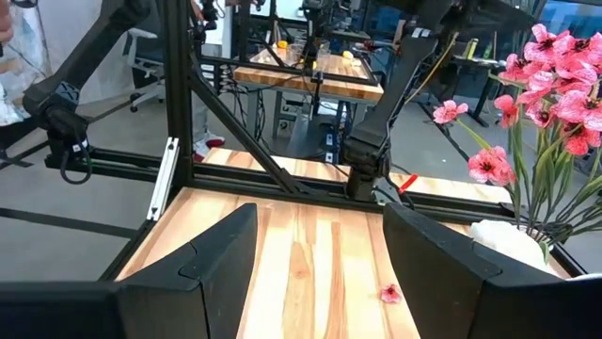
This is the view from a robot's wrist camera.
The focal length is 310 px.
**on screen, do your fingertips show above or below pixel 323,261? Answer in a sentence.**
The fingertips appear above pixel 323,261 in the frame.

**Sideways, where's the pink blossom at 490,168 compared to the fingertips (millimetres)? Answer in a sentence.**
In the left-right direction, the pink blossom at 490,168 is displaced from the claw by 161 millimetres to the right.

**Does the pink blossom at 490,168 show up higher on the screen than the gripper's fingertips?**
Yes.

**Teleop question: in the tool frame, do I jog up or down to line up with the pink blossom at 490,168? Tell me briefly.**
Go down.

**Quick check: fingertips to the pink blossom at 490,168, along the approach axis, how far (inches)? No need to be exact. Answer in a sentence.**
Along the tool axis, the pink blossom at 490,168 sits beyond the tool tip by 6 inches.

